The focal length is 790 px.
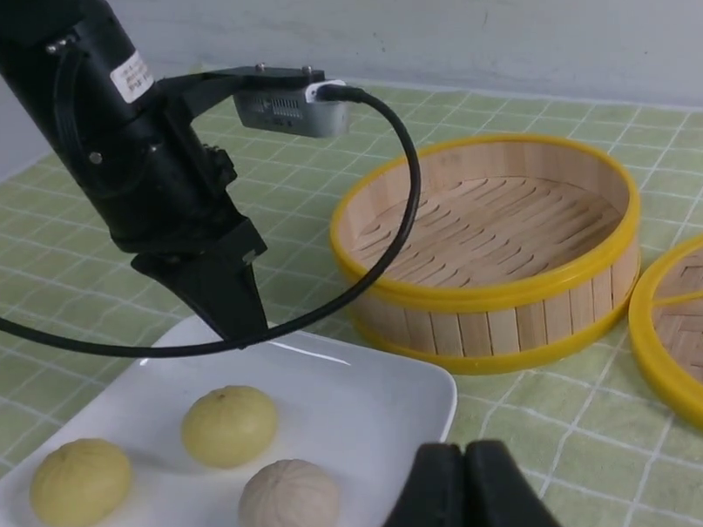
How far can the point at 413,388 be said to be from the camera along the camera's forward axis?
48.8cm

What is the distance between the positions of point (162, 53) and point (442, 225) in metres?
0.72

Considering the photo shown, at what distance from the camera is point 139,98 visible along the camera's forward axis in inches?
14.53

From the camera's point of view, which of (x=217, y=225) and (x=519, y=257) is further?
(x=519, y=257)

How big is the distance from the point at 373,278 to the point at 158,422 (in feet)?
0.61

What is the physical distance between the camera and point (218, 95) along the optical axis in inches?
15.92

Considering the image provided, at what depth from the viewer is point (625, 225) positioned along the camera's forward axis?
501 millimetres

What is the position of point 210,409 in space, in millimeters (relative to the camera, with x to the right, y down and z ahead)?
(-83, 87, 475)

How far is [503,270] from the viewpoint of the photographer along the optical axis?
0.55 meters

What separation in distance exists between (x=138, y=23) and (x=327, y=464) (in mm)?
905

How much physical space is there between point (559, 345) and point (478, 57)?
0.48m

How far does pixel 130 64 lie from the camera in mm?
365

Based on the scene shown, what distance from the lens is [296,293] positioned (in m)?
0.63

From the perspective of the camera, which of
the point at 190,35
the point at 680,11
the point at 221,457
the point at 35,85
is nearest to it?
the point at 35,85

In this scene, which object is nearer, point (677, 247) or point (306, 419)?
point (306, 419)

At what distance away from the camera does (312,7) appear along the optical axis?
983 millimetres

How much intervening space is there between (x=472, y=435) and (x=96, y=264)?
411mm

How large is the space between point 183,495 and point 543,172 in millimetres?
367

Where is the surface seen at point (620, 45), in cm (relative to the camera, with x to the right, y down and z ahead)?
(26.8, -21.8, 77.9)

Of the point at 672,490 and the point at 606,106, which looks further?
the point at 606,106

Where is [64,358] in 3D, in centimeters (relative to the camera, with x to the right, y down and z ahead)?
(-21.5, 7.2, 62.0)

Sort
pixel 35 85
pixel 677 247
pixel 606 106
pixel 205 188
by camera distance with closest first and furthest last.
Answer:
pixel 35 85 → pixel 205 188 → pixel 677 247 → pixel 606 106

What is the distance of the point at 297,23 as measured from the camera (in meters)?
1.01
